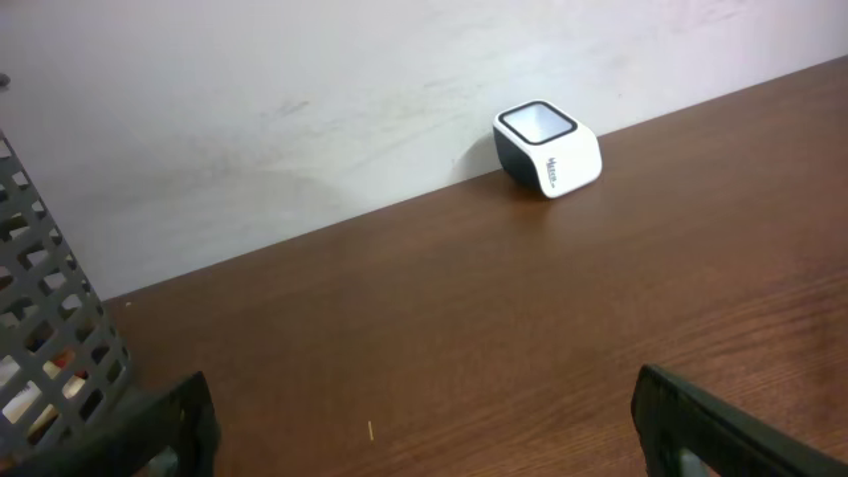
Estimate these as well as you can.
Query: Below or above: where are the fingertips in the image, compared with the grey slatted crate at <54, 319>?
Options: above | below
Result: below
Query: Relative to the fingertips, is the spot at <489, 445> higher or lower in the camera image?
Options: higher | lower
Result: lower
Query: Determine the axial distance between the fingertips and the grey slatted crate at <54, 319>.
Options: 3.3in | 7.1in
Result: 7.1in
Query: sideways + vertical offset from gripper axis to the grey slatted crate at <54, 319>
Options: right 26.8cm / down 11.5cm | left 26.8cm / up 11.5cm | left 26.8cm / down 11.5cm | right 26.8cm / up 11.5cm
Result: left 26.8cm / down 11.5cm
